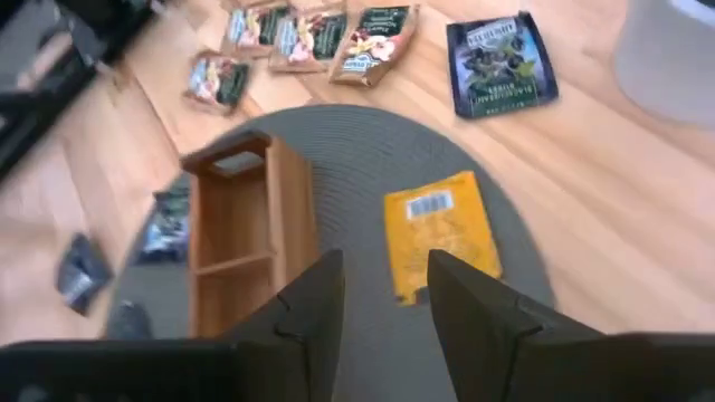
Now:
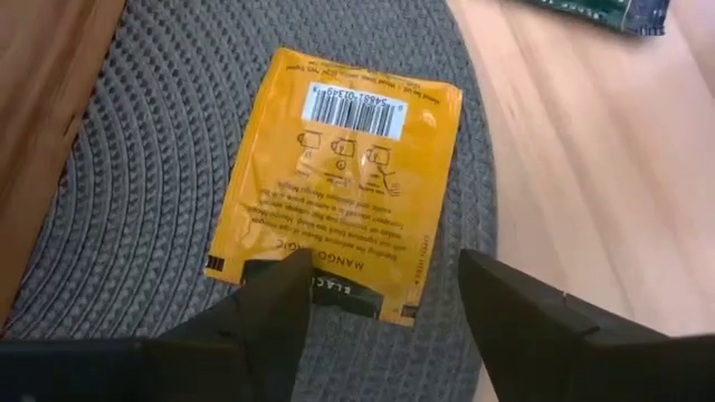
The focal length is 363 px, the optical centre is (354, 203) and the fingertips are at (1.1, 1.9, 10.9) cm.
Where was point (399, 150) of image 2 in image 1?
[456, 211]
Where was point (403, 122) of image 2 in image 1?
[452, 198]
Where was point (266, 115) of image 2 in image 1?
[393, 226]
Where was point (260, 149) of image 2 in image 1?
[397, 240]
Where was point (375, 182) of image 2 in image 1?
[452, 231]
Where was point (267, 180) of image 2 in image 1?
[406, 252]
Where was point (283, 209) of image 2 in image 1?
[419, 261]
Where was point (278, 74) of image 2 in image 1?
[390, 206]
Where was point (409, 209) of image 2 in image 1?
[473, 235]
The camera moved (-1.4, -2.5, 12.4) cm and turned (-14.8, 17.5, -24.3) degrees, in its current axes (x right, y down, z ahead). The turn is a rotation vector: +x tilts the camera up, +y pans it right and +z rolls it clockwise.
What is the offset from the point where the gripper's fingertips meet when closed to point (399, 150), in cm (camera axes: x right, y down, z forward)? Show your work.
Same point in image 1: (456, 211)
Lens distortion: small
With the camera's turn undone = (456, 211) rotated by (14.8, -17.5, 24.3) degrees = (354, 137)
Disparity in x = 354 - 399 = -45 px
Pixels from centre = 354 - 354 = 0 px
Depth = (focal length × move right - pixels from centre × move ahead) / disparity = (363 × (-1.4) - 0 × 12.4) / (-45) = (-508.2 - 0) / (-45) = -508.2 / (-45) = 11.3 cm
Right of the camera = (x - centre x) × depth / focal length = (399 - 354) × 11.3 / 363 = 1.4 cm
Down from the camera = (y - centre y) × depth / focal length = (150 - 203) × 11.3 / 363 = -1.6 cm
Offset = (right, down, depth) - fingertips = (1.4, -1.6, 11.3) - (1.1, 1.9, 10.9) = (0.3, -3.5, 0.4) cm
Would the fingertips close on that exact spot? no
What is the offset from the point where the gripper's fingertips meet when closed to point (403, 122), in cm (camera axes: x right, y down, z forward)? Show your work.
Same point in image 1: (452, 198)
Lens distortion: small
With the camera's turn undone = (452, 198) rotated by (14.8, -17.5, 24.3) degrees = (356, 124)
Disparity in x = 356 - 403 = -47 px
Pixels from centre = 356 - 354 = 2 px
Depth = (focal length × move right - pixels from centre × move ahead) / disparity = (363 × (-1.4) - 2 × 12.4) / (-47) = (-508.2 - 24.8) / (-47) = -533 / (-47) = 11.3 cm
Right of the camera = (x - centre x) × depth / focal length = (403 - 354) × 11.3 / 363 = 1.5 cm
Down from the camera = (y - centre y) × depth / focal length = (122 - 203) × 11.3 / 363 = -2.5 cm
Offset = (right, down, depth) - fingertips = (1.5, -2.5, 11.3) - (1.1, 1.9, 10.9) = (0.4, -4.4, 0.4) cm
Would the fingertips close on that exact spot? no
